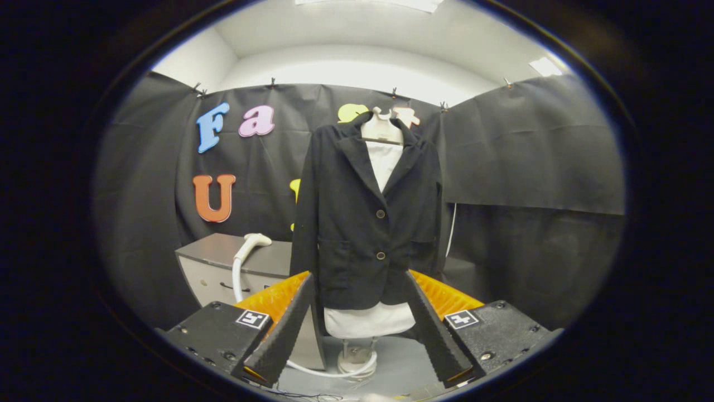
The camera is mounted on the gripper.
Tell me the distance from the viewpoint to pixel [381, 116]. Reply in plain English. Looks like 533 mm.
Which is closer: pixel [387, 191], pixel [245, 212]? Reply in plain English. That's pixel [387, 191].
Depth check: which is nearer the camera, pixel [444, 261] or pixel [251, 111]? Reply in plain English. Pixel [251, 111] is the nearer one.
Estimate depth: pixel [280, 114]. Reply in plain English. It's about 831 mm away.
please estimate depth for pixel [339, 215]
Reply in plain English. Approximately 460 mm.
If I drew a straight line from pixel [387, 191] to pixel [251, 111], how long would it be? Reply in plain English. About 983 mm apart.
